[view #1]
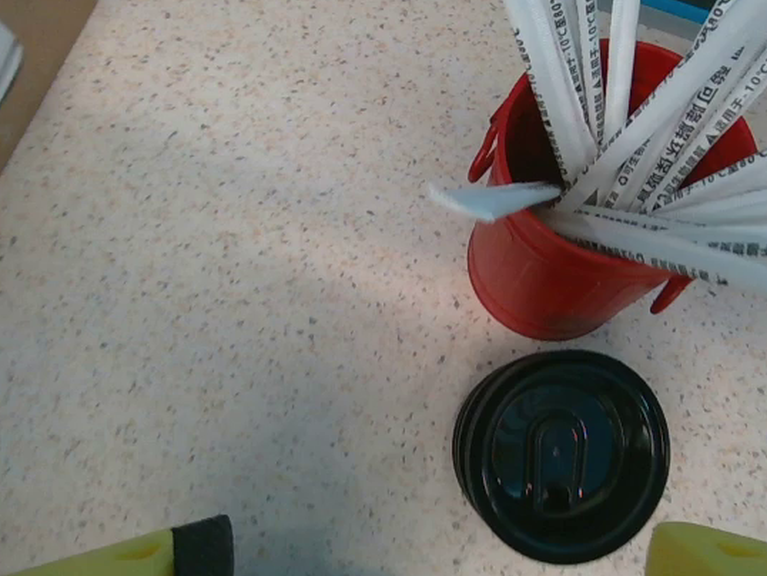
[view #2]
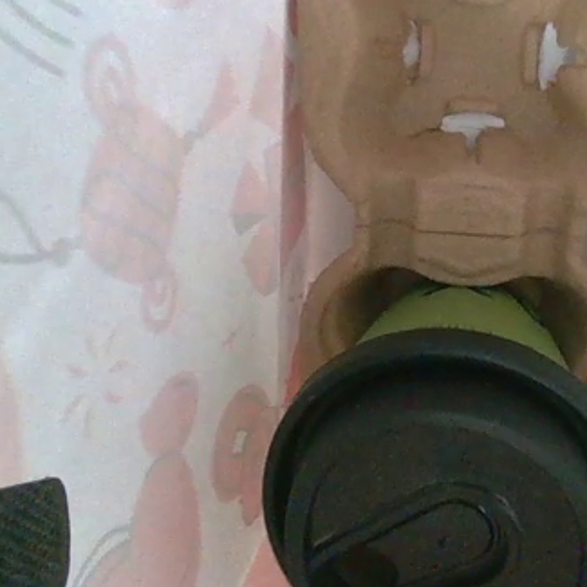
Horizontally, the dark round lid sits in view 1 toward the right.
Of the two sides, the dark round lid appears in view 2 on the right.
